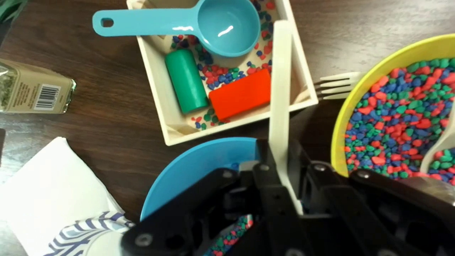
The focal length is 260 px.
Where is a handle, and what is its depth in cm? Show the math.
Pixel: (143, 21)
Endpoints: (92, 22), (196, 21)
Apparent size = sqrt((196 - 92)**2 + (22 - 21)**2) = 104 px
True size ~ 8.6 cm
Depth = focal length * true size / apparent size = 260 * 8.6 / 104 = 21.5 cm
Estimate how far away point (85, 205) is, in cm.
29.8
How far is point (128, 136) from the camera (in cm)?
29.6
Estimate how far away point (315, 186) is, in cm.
11.3
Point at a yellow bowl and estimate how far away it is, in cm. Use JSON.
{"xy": [435, 47], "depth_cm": 19.4}
